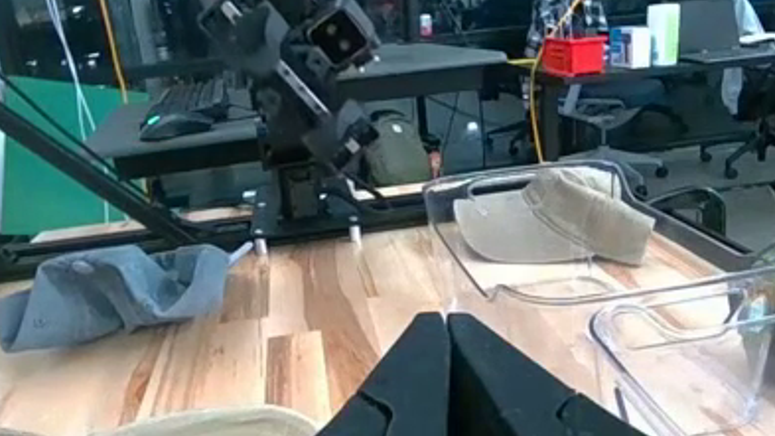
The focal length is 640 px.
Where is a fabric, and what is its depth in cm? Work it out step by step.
Position in the image: (563, 219)
Endpoints: (456, 216), (645, 216)
Apparent size = 645 - 456 = 189 px
Physical size ≈ 19.1 cm
Depth = focal length × physical size / apparent size = 640 × 19.1 / 189 = 64.7 cm
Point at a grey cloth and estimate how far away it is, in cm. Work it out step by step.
Position in the image: (111, 289)
Endpoints: (101, 249), (119, 328)
Apparent size = √((119 - 101)² + (328 - 249)²) = 81 px
Physical size ≈ 7.0 cm
Depth = focal length × physical size / apparent size = 640 × 7.0 / 81 = 55.3 cm
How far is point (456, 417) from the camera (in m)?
0.089
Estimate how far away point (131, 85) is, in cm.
371.0
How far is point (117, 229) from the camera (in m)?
0.775
